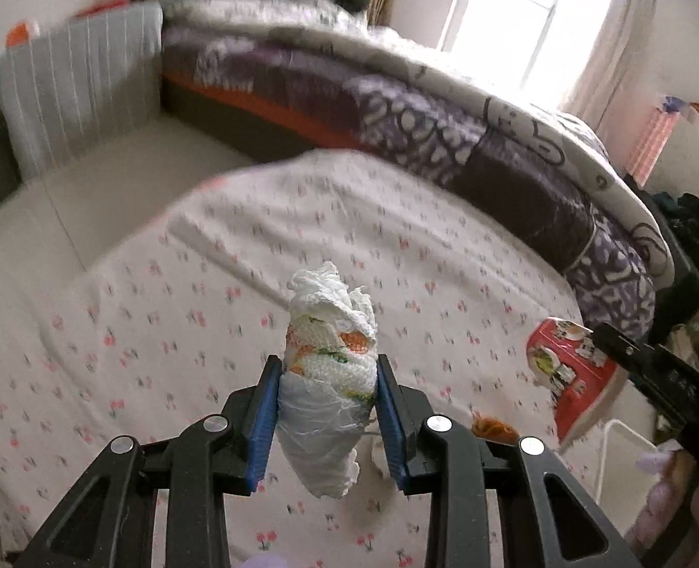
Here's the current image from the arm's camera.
[request] How far from the camera would you say the orange scrap seen at [492, 426] is?
A) 0.52m
B) 0.36m
C) 0.25m
D) 0.75m
[reply] C
[request] What's the range from the camera to the cherry-print sheet seen at [226, 285]?
A) 1.33m
B) 0.29m
C) 0.62m
[reply] B
[request] Between the crumpled white tissue wad seen at [329, 321] and the cherry-print sheet seen at [226, 285], what's the distance?
A) 0.99m
B) 0.21m
C) 0.46m
[reply] B
[request] Note to self: check how much farther the point at [187, 395] is from the camera than the point at [275, 391].
A) 0.12m
B) 0.20m
[reply] A
